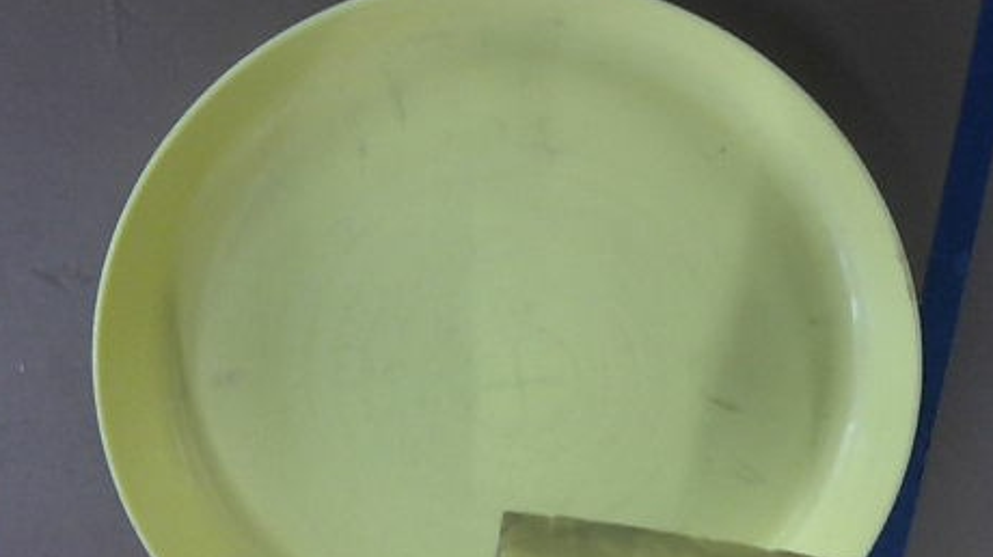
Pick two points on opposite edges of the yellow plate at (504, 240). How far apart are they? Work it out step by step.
Actual span ≈ 18.0 cm
Edges: (119, 487), (863, 169)
Apparent span = sqrt((863 - 119)^2 + (487 - 169)^2) = 809 px
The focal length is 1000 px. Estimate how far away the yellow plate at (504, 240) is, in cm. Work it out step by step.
Depth = focal length * actual span / apparent span = 1000 * 18.0 / 809 = 22.2 cm
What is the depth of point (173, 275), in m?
0.22
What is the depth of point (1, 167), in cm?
22.1
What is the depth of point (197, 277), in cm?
22.6
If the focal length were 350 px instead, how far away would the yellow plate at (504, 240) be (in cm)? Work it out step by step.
Depth = focal length * actual span / apparent span = 350 * 18.0 / 809 = 7.8 cm
